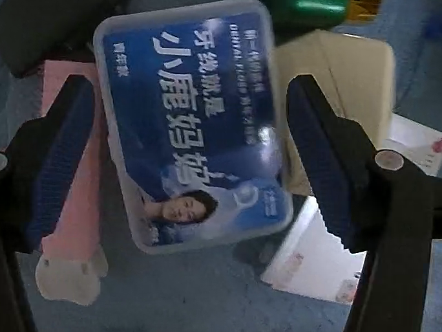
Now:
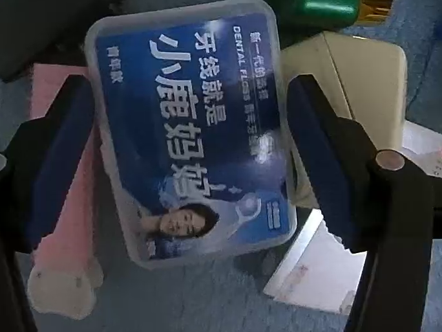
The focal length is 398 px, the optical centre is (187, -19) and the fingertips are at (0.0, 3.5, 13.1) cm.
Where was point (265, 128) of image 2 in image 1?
[261, 120]
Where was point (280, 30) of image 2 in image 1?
[275, 28]
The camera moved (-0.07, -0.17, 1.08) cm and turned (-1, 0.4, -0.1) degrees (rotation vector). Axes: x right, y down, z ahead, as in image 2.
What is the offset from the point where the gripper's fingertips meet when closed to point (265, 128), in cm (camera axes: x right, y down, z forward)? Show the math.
Same point in image 1: (261, 120)
Lens distortion: too large to triangulate
Depth by eye ≈ 11.2 cm
Right of the camera ≈ 2.4 cm
Down from the camera ≈ 4.4 cm
From the fingertips = (right, down, depth) - fingertips = (2.4, 4.4, 11.2) - (0.0, 3.5, 13.1) = (2.4, 0.9, -1.9) cm
Between the fingers? maybe
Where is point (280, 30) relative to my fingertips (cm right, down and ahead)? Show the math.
Same point in image 1: (275, 28)
Lens distortion: small
Without the rotation = (275, 28) rotated by (1, -0.4, 0.1) degrees = (272, 21)
Shift in y = 21 - 30 = -9 px, too small to triangulate
Depth by eye ≈ 14.2 cm
Right of the camera = (x - centre x) × depth / focal length = (280 - 187) × 14.2 / 398 = 3.3 cm
Down from the camera = (y - centre y) × depth / focal length = (30 - (-19)) × 14.2 / 398 = 1.7 cm
From the fingertips = (right, down, depth) - fingertips = (3.3, 1.7, 14.2) - (0.0, 3.5, 13.1) = (3.3, -1.8, 1.1) cm
Between the fingers? no
